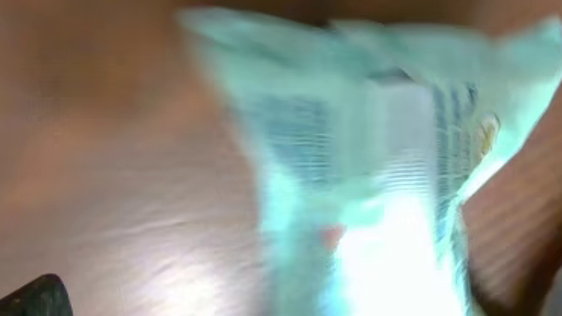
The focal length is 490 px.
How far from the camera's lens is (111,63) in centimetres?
13.0

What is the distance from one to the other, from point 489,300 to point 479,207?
1.32 inches

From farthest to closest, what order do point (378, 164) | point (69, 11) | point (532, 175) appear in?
point (532, 175), point (69, 11), point (378, 164)

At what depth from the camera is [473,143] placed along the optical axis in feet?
0.345

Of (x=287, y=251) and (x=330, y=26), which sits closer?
(x=330, y=26)

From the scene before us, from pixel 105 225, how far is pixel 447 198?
9.4 centimetres

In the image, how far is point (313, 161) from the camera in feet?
0.356

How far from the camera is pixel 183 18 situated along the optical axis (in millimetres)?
127

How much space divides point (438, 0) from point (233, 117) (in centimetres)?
6.4

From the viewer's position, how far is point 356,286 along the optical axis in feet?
0.377

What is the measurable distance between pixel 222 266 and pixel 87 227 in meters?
0.040

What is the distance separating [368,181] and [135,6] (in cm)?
7.4

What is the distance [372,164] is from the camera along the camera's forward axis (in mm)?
105

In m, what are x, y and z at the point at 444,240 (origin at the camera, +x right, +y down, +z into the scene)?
(0.038, 0.019, 0.112)

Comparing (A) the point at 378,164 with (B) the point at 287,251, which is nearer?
(A) the point at 378,164

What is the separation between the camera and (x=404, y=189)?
10.7cm

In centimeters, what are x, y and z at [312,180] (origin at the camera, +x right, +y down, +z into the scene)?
(0.7, 0.5, 11.0)

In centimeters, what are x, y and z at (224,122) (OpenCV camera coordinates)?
(-1.5, -1.0, 13.6)

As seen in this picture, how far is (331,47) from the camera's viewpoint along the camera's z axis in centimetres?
10.5

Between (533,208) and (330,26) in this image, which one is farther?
(533,208)

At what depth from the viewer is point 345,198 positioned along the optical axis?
10.9cm

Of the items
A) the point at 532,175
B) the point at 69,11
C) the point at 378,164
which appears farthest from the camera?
the point at 532,175

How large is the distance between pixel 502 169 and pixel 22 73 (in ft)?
0.448
